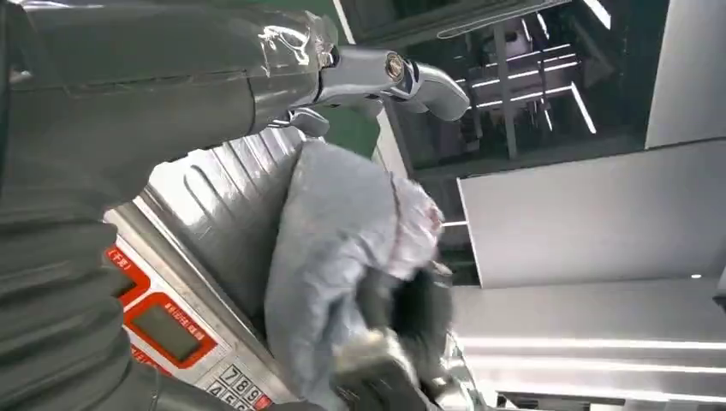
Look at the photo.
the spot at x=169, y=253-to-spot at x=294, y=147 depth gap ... 16.6 cm
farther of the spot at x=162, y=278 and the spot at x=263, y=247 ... the spot at x=263, y=247
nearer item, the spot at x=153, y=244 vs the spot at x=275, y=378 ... the spot at x=153, y=244
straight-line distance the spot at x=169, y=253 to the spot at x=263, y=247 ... 9.6 cm
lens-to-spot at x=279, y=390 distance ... 30.9 cm
